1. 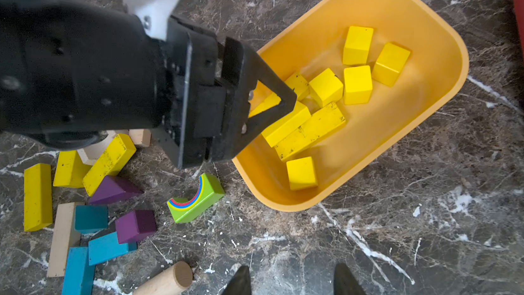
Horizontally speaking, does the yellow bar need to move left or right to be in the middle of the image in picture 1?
right
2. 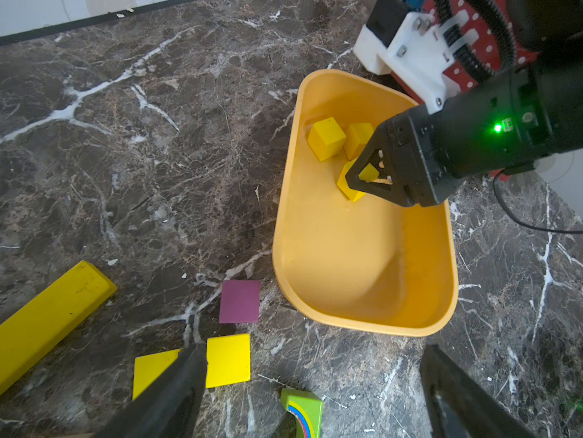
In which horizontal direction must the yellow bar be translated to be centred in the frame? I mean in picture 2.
right
